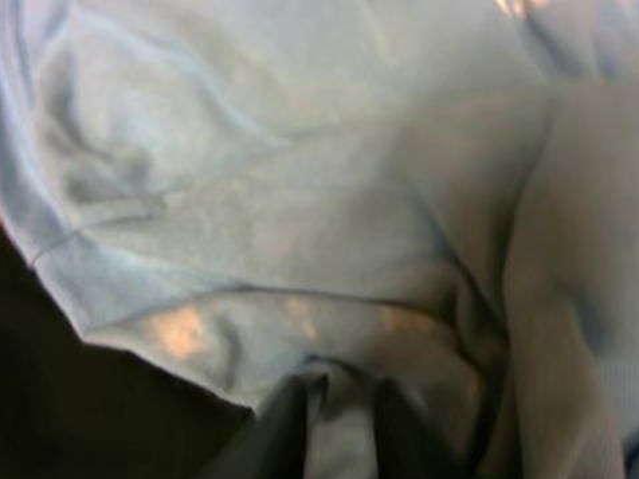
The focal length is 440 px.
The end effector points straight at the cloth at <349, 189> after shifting 0.3 cm right and 4.1 cm up.
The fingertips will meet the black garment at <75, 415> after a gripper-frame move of 7.5 cm left, 2.6 cm down and 1.9 cm forward.
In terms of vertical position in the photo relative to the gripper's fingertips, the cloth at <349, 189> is further up.
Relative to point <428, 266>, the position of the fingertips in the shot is lower.
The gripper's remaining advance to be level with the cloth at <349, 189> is 2.2 cm.
